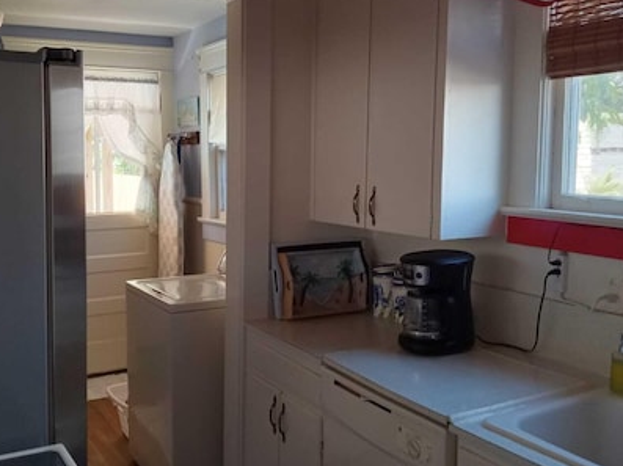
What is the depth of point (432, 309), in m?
2.121
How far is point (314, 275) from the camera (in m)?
2.703
